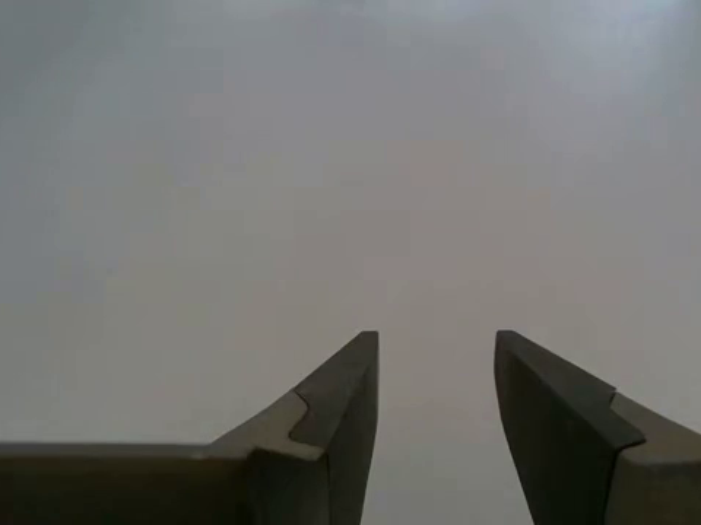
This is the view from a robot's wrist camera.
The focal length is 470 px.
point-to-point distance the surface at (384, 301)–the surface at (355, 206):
0.048 metres
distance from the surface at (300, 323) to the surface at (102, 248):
0.086 metres
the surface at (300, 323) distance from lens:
0.170 metres
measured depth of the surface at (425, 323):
0.168 metres
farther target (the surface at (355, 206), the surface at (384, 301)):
The surface at (355, 206)
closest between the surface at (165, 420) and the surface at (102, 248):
The surface at (165, 420)
